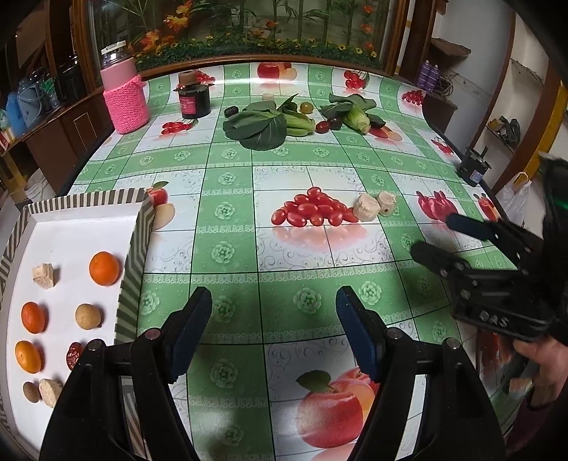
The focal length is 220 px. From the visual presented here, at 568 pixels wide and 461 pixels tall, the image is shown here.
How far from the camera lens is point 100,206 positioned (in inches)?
7.16

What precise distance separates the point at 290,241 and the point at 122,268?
0.533ft

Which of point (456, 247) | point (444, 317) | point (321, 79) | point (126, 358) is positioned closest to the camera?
point (126, 358)

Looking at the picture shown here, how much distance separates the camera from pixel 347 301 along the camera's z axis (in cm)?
9.9

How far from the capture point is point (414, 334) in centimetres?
15.0

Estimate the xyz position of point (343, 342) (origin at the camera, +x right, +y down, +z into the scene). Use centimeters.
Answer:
(5.4, 8.5, 14.9)

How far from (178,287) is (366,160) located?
29.1 cm

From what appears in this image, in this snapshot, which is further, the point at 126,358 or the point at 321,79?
the point at 321,79

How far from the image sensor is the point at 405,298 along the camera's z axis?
0.564ft

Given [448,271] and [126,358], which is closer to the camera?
[126,358]

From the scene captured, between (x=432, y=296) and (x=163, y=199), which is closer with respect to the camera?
(x=432, y=296)

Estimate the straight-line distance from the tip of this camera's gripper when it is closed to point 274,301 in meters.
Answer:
0.042

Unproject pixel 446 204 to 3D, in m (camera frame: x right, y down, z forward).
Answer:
(0.264, -0.044, 0.256)

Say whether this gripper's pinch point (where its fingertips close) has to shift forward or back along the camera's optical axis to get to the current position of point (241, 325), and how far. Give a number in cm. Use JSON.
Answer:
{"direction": "forward", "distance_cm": 2.4}

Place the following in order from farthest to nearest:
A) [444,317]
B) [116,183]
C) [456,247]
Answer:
[116,183], [456,247], [444,317]

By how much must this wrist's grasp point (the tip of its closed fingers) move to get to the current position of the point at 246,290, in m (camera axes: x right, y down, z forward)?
(-0.022, 0.012, 0.042)

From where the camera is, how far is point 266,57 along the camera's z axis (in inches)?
33.28

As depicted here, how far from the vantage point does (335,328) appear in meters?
0.156

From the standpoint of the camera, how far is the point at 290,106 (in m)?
0.319

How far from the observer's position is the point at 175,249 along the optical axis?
0.189 meters

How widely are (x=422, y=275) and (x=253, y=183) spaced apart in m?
0.211

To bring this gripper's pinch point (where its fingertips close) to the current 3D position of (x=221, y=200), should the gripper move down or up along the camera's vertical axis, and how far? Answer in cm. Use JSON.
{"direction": "up", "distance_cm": 6.9}

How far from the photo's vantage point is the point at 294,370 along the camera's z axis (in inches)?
5.32

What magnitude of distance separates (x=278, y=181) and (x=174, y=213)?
0.121 m

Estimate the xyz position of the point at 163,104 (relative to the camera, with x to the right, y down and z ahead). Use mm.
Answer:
(-255, -298, 396)

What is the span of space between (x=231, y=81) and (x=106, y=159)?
32.2 cm

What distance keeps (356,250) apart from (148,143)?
344 millimetres
